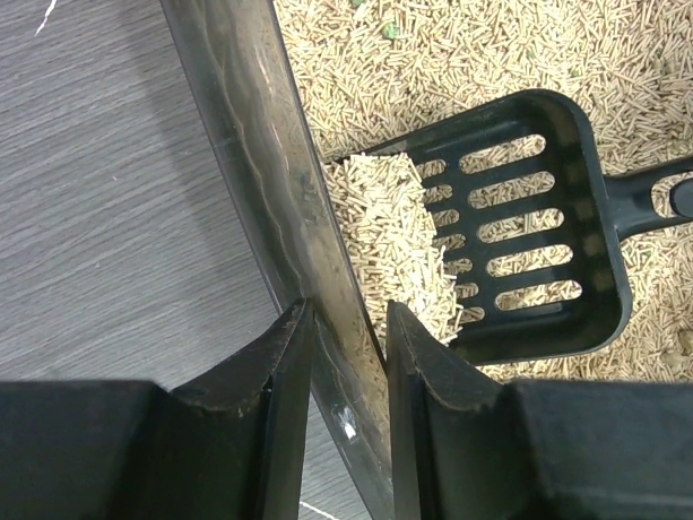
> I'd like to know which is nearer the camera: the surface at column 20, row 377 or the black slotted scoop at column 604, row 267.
The black slotted scoop at column 604, row 267 is the nearer one.
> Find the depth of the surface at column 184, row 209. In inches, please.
Approximately 8.4 inches.
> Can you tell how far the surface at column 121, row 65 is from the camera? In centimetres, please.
Close to 20.6 centimetres.
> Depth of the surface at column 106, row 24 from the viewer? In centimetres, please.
20.4 centimetres.
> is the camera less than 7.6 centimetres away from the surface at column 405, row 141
no
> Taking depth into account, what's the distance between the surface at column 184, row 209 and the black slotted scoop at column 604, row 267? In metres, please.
Roughly 0.184 metres in a straight line.
